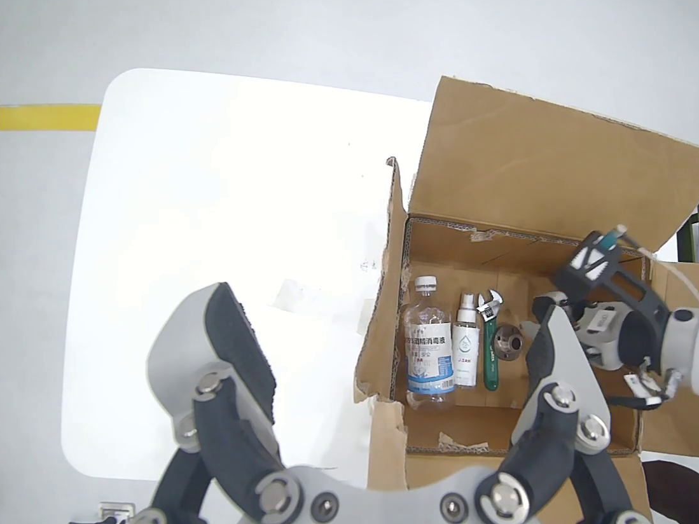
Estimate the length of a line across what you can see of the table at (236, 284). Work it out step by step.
Physical size ≈ 41.2 cm
Edges: (73, 264), (365, 301)
Size in pixels = √((365 - 73)² + (301 - 264)²) = 294 px
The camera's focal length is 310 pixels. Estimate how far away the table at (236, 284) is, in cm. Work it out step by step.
Distance = focal length · physical size / size in pixels = 310 · 41.2 / 294 = 43.4 cm
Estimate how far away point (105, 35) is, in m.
0.972
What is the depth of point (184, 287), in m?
0.416
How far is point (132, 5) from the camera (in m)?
0.996
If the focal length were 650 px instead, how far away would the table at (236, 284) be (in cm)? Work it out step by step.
Distance = focal length · physical size / size in pixels = 650 · 41.2 / 294 = 91.1 cm
